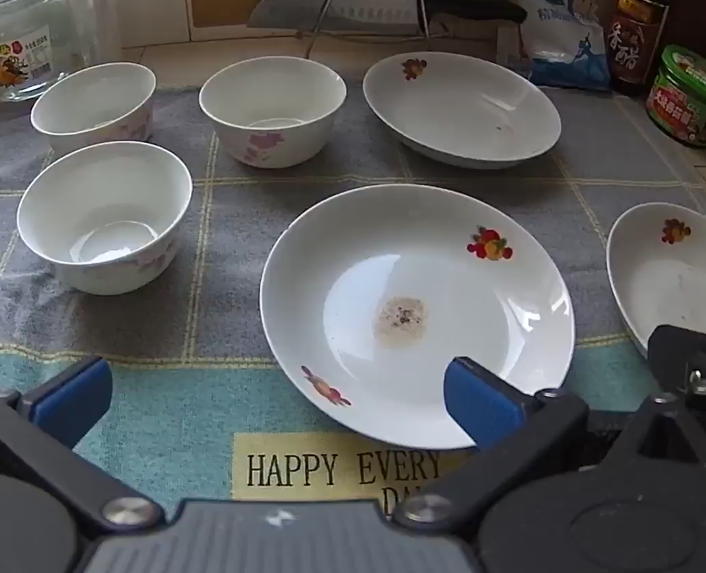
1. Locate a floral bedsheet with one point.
No floral bedsheet in this image
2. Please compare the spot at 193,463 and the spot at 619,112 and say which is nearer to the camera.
The spot at 193,463
